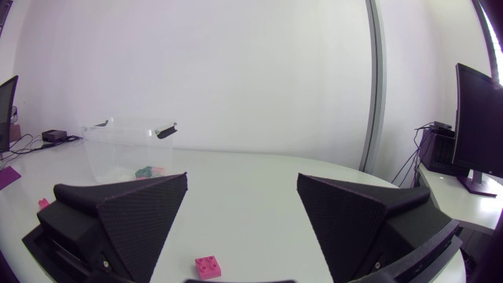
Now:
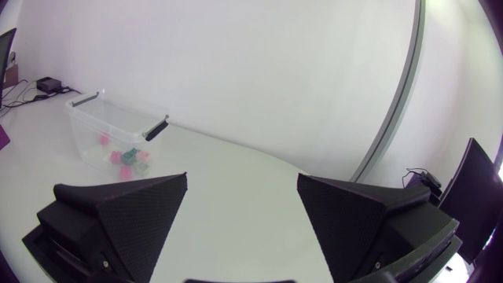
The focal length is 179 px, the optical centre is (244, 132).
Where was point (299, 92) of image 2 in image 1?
[289, 88]
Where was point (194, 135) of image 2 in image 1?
[203, 152]
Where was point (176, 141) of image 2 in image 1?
[187, 159]
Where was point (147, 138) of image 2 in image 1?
[159, 136]
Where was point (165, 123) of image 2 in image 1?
[174, 129]
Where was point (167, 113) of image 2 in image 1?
[174, 121]
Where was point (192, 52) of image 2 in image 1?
[186, 77]
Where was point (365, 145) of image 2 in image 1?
[367, 121]
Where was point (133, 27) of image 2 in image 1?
[128, 67]
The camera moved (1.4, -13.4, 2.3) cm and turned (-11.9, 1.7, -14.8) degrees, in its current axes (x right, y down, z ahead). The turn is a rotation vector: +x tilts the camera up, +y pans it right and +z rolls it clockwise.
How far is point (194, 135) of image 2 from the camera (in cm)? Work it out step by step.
In image 1: (203, 152)
Lens distortion: small
With the camera's turn undone = (203, 152) rotated by (11.9, -1.7, 14.8) degrees = (198, 103)
Shift in y = 103 - 135 = -32 px
Pixels from centre = 103 - 132 = -29 px
Depth = (focal length * move down - pixels from centre * move ahead) / shift = (179 * (-13.4) - (-29) * 2.3) / (-32) = (-2398.6 - (-66.7)) / (-32) = -2331.9 / (-32) = 72.9 cm
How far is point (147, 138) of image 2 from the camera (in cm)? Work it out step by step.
In image 1: (159, 136)
Lens distortion: too large to triangulate
Depth by eye ≈ 33.5 cm
